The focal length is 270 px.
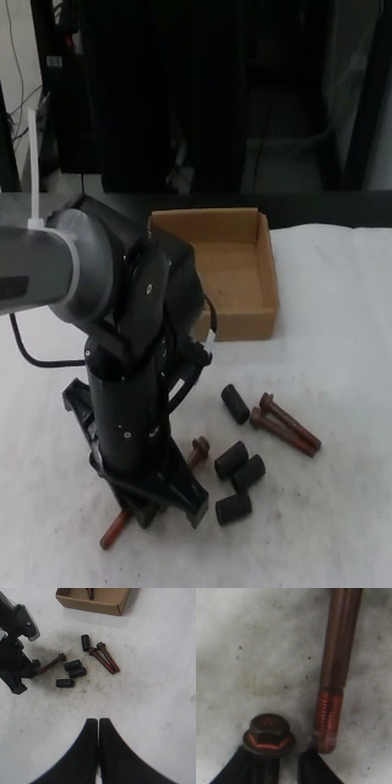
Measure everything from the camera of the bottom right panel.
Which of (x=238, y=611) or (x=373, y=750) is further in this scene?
(x=373, y=750)

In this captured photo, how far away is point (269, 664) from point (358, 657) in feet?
0.109

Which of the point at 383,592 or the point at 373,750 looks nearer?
the point at 383,592

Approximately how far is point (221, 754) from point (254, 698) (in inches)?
1.15

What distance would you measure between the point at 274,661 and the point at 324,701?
0.024 m

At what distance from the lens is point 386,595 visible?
0.098m

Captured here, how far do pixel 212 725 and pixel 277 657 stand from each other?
1.51 inches

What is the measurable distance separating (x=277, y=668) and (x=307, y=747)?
3.7 cm

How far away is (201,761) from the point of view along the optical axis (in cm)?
11.3

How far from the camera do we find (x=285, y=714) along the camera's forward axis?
11.0 cm

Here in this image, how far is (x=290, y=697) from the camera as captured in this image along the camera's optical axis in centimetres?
10.7

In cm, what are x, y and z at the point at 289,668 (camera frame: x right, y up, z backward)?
(-0.2, 0.7, -10.3)

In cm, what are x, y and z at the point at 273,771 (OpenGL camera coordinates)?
(-0.8, -3.4, -10.9)

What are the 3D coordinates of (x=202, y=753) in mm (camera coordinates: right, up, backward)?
(-38, -28, -112)

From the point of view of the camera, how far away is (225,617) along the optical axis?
0.095 meters

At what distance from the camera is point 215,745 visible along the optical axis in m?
0.111

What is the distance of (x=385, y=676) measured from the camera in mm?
108

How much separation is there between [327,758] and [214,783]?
0.054m

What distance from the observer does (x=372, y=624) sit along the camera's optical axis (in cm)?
10.1

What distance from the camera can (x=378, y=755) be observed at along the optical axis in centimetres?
12.0
